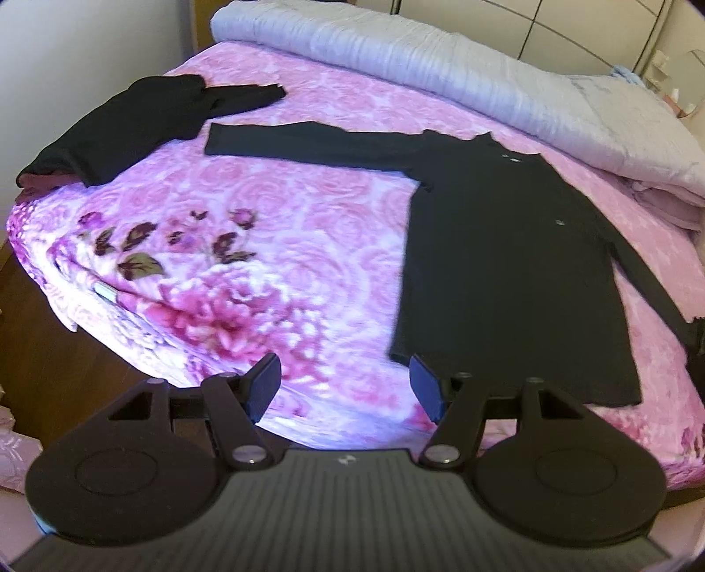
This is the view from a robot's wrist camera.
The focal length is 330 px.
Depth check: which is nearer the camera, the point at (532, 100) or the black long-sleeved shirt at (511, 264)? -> The black long-sleeved shirt at (511, 264)
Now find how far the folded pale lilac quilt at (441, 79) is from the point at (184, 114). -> 62.5 centimetres
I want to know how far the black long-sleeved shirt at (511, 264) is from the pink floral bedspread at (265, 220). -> 38.6 centimetres
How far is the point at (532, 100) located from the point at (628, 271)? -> 51.6 centimetres
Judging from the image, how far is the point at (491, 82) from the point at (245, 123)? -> 63.7 centimetres
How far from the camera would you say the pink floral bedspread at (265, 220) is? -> 45.3 centimetres
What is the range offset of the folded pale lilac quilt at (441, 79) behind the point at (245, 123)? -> 13.4 centimetres
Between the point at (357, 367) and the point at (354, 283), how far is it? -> 11.2 centimetres
